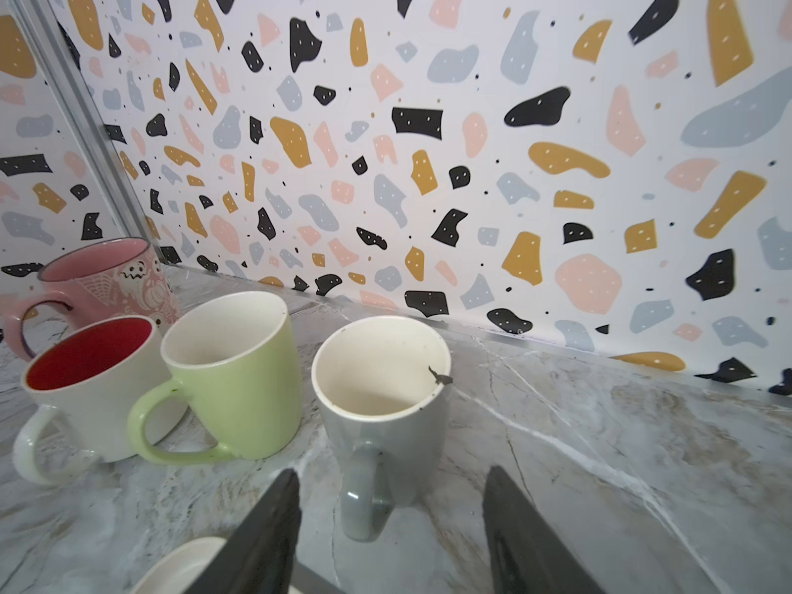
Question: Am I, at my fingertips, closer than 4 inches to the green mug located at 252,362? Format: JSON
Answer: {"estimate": false}

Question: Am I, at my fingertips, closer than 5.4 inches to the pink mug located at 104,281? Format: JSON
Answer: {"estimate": false}

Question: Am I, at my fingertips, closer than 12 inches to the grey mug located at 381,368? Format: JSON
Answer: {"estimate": true}

